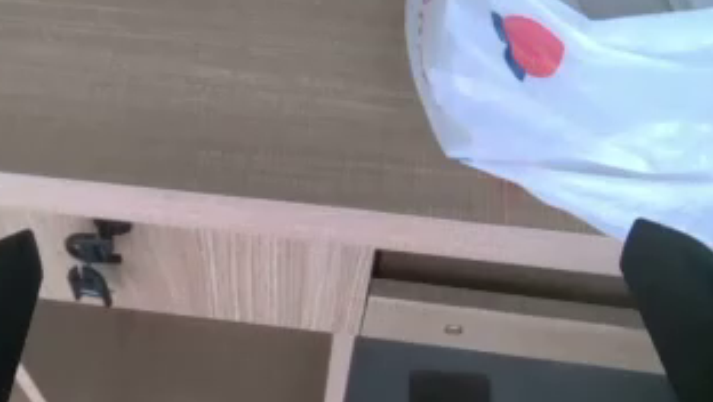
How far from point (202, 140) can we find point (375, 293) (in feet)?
0.48

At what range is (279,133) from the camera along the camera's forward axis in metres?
0.41

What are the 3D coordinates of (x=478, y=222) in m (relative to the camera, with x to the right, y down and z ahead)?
(0.057, 0.011, 0.378)

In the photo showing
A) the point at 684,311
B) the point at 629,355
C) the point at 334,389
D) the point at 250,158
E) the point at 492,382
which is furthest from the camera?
the point at 492,382

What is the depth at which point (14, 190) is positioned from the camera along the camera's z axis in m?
0.38

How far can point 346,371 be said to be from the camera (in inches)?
23.25

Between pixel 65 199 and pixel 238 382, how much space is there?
628mm

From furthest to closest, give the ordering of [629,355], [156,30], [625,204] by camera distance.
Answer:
[629,355], [156,30], [625,204]

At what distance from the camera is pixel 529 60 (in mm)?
306

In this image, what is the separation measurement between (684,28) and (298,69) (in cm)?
20.9

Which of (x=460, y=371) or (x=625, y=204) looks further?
(x=460, y=371)

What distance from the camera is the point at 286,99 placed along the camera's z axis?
0.42m

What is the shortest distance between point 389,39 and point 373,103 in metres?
0.06

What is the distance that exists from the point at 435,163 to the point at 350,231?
0.06m

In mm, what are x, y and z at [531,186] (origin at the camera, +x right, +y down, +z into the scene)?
(77, -6, 359)

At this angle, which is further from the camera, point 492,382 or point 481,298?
point 492,382

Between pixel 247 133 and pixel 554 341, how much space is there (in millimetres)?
233

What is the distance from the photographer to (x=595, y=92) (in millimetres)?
302

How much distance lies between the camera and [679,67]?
0.29m

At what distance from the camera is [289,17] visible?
467 millimetres

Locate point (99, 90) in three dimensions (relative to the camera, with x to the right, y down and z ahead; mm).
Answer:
(-139, -60, 415)

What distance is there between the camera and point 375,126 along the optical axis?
16.29 inches
